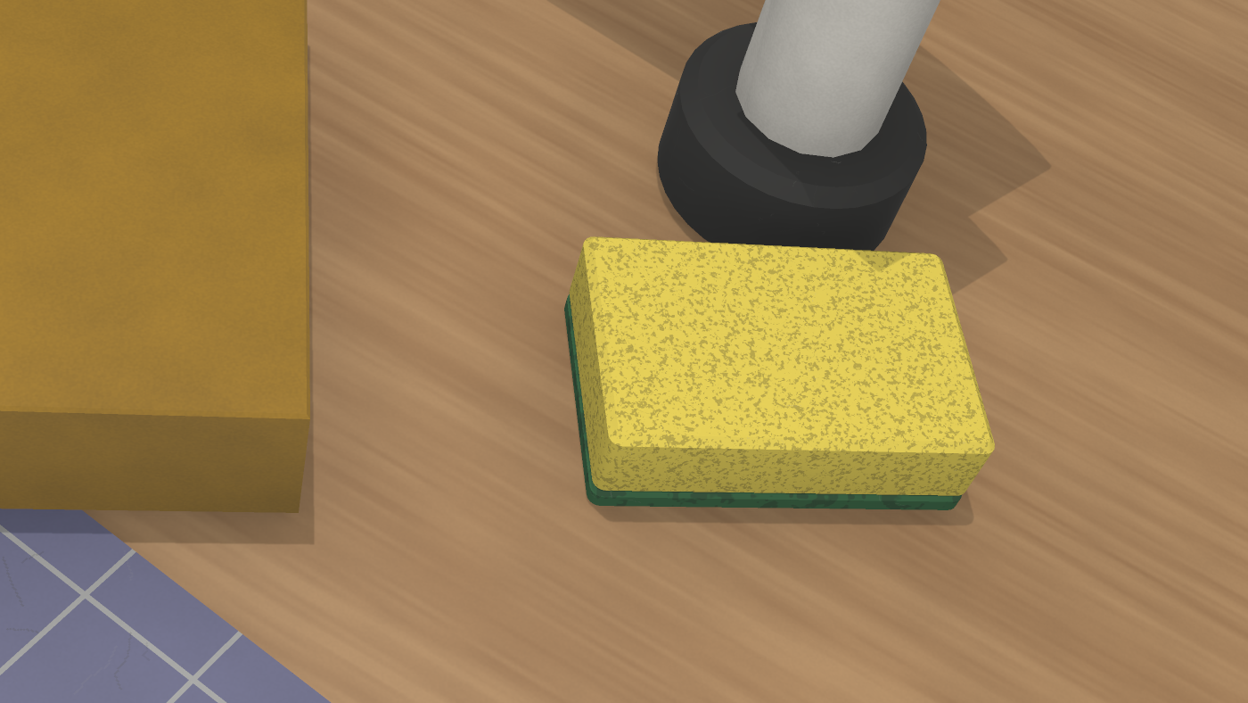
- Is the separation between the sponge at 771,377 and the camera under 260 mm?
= No.
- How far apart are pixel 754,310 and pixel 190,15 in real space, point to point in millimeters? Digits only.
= 158
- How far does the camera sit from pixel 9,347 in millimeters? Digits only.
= 363
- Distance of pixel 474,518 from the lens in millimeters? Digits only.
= 412
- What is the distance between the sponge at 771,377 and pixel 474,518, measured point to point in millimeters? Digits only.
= 79
